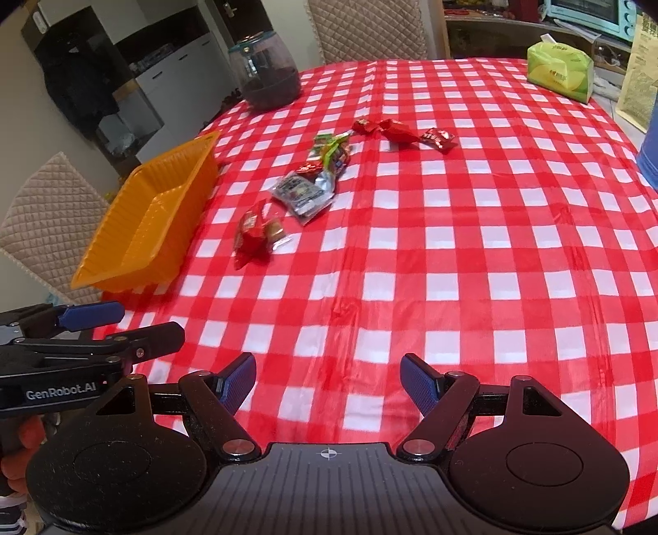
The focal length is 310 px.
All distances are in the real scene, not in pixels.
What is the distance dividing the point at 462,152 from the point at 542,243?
0.165 metres

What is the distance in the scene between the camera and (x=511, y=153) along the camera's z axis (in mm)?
318

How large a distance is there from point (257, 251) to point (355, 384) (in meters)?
0.187

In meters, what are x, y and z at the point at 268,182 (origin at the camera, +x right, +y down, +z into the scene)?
(-0.086, -0.144, 0.412)

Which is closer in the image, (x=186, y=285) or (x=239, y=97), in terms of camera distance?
(x=186, y=285)

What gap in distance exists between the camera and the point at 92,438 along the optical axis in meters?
0.047

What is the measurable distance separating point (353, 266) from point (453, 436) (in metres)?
0.235

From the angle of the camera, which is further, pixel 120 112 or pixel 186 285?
pixel 120 112

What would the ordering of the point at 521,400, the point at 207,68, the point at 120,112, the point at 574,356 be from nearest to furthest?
the point at 521,400
the point at 574,356
the point at 120,112
the point at 207,68

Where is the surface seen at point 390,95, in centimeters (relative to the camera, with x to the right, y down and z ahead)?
(10.9, -33.8, 46.8)

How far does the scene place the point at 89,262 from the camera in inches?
14.71

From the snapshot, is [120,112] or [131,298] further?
[120,112]

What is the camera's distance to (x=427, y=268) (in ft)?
0.886

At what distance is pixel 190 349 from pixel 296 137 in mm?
365

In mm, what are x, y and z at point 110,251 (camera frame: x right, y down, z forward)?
(-362, -55, 411)

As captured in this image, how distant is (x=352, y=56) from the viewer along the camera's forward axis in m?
0.992

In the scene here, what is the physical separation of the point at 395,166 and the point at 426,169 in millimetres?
39

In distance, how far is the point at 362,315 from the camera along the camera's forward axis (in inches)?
10.31

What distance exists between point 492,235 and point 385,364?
0.535 ft

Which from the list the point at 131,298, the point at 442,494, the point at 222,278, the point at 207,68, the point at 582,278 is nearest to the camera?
the point at 442,494

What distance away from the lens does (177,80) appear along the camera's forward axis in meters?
1.959

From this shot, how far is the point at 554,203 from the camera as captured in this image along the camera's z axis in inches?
10.24

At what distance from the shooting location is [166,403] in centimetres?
8.1
